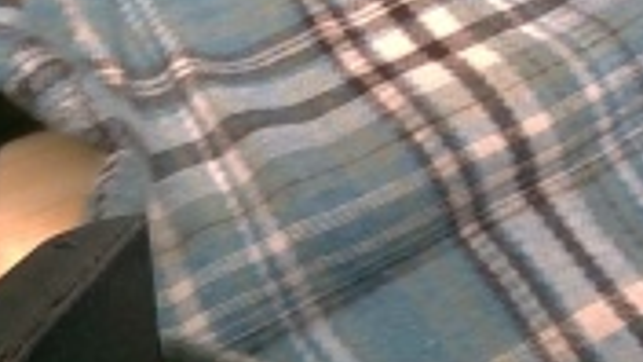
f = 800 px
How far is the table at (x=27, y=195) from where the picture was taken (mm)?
122 millimetres or so.

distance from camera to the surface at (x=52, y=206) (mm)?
About 121 millimetres from the camera.

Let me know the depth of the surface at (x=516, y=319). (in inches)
4 inches.

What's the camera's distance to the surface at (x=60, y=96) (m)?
About 0.11 metres.

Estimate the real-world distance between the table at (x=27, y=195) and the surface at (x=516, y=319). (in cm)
That's roughly 7 centimetres.

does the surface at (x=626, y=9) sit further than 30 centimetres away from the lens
No.

